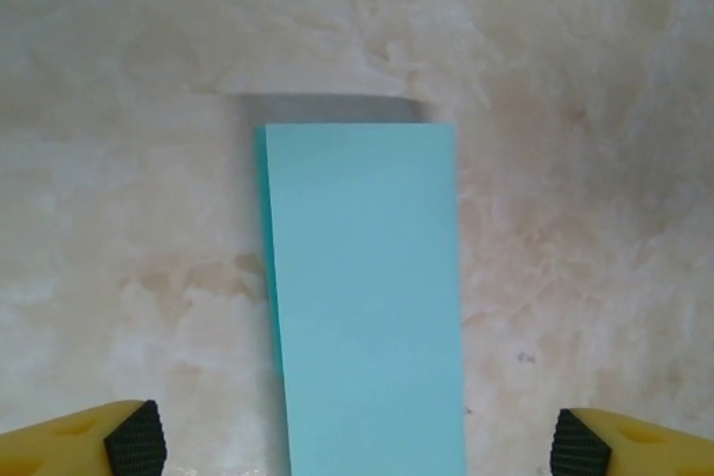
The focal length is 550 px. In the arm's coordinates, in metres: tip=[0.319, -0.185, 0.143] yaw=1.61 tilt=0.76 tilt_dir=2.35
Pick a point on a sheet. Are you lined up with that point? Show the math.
Sheet: at (363, 328)
Going straight down, the gripper lands at: (157, 333)
Error right in the image: about 0.087 m
Error up in the image: about -0.003 m
Image right, in the arm's axes = (cos(yaw), sin(yaw)) = (cos(1.61), sin(1.61)) = (-0.039, 0.999)
Image up, in the arm's axes = (-sin(yaw), cos(yaw)) = (-0.999, -0.039)
Move = error right * image right + error up * image up = 0.087 * (-0.039, 0.999) + (-0.003) * (-0.999, -0.039) = (0.000, 0.087) m
New position = tip + move = (0.319, -0.185) + (0.000, 0.087) = (0.319, -0.098) m
Length of the move = sqrt(0.000^2 + 0.087^2) = 0.087 m
Lined up (within 0.02 m)? 0.087 >= 0.02, so no
